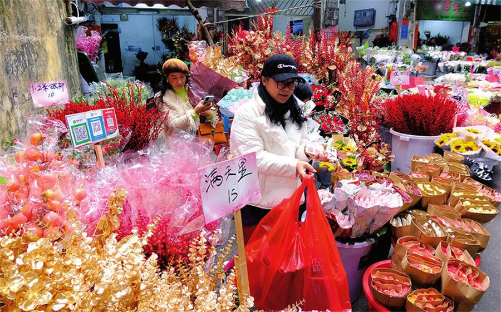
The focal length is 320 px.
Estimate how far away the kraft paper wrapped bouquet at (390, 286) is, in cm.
161.3
